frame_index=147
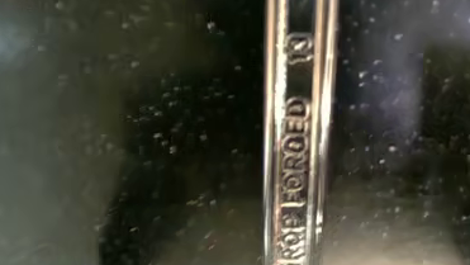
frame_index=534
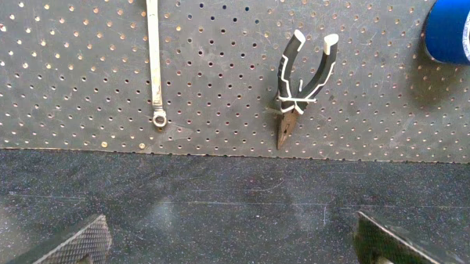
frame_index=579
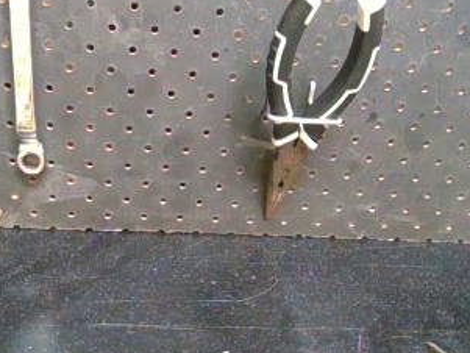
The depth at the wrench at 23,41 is 0.295 m.
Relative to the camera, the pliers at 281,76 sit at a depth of 0.293 m.
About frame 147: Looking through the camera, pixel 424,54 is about 0.079 m away.
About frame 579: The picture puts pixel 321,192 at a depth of 0.378 m.
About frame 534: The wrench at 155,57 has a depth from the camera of 0.304 m.
